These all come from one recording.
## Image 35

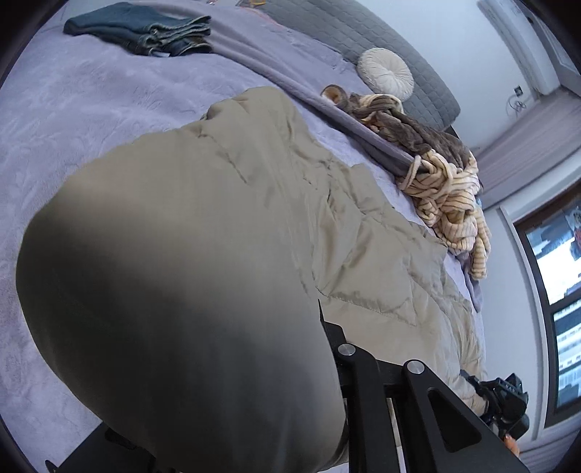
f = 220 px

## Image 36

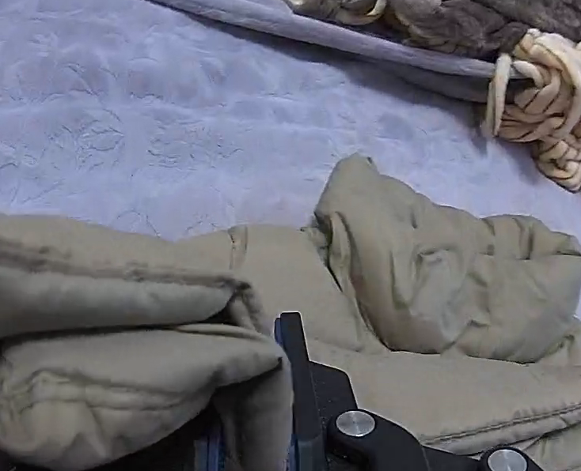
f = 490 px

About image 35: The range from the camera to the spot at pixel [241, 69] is 0.344 m.
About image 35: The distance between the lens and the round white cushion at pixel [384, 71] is 0.866 m.
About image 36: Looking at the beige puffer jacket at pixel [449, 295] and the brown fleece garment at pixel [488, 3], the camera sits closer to the beige puffer jacket.
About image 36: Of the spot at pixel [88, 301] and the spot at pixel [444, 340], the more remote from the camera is the spot at pixel [444, 340].
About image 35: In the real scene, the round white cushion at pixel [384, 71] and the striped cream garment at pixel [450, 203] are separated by 0.914 m, point to point.
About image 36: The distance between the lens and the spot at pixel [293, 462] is 0.074 m.
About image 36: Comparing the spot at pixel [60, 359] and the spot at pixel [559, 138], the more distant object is the spot at pixel [559, 138].
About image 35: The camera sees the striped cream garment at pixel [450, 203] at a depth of 0.514 m.
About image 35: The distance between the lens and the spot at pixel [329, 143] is 0.394 m.
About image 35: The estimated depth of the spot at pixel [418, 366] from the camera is 0.063 m.
